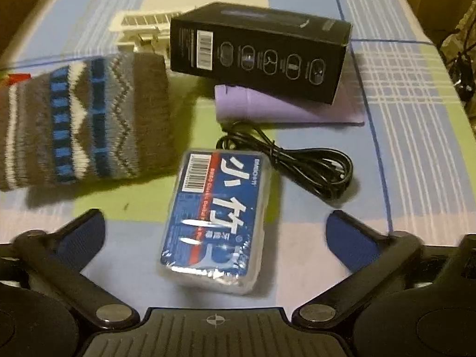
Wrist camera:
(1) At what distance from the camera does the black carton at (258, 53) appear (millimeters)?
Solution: It's about 232 mm away.
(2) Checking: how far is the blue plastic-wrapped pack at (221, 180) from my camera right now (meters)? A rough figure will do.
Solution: Roughly 0.20 m.
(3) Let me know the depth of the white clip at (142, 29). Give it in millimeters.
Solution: 310 mm from the camera.
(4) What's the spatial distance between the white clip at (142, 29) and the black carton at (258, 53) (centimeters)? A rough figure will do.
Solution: My estimate is 13 cm.
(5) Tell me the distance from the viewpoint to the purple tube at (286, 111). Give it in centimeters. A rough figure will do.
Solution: Roughly 25 cm from the viewpoint.
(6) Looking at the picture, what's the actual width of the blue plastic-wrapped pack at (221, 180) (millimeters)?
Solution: 54 mm or so.
